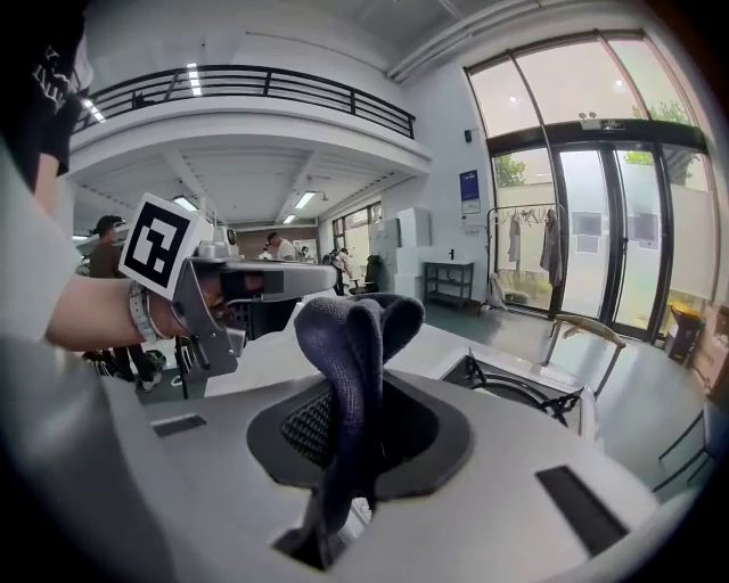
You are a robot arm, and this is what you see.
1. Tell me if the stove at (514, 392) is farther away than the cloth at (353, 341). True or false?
true
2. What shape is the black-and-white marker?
Square
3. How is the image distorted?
Fisheye distortion, dark corners
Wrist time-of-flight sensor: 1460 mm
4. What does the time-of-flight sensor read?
The time-of-flight sensor reads 1460 mm.
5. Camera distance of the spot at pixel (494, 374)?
0.7 ft
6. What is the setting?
It is a large, bright indoor room with a balcony and tall glass doors.
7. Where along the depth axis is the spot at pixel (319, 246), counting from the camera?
18.5 ft
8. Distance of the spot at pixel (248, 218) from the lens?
15.9 ft
